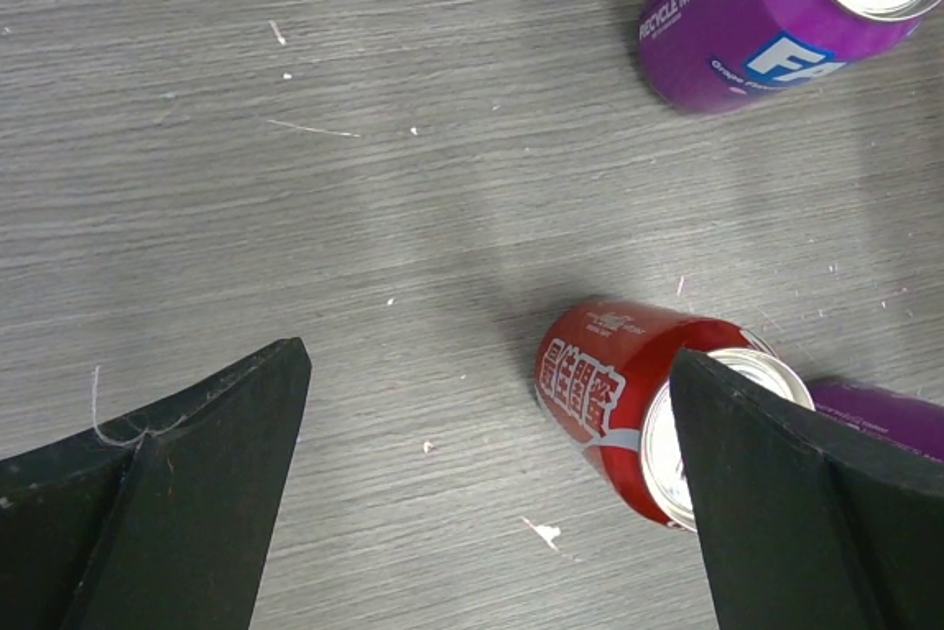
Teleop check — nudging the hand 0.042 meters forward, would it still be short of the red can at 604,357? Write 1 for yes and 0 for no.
0

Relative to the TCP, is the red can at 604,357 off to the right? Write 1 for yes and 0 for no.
1

